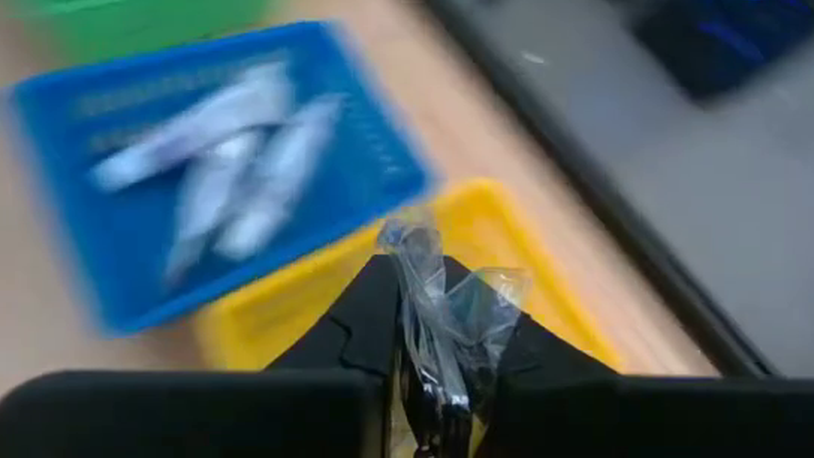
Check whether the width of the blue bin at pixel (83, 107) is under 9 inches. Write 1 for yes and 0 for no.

1

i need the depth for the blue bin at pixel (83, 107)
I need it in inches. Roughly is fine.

I'd say 8 inches.

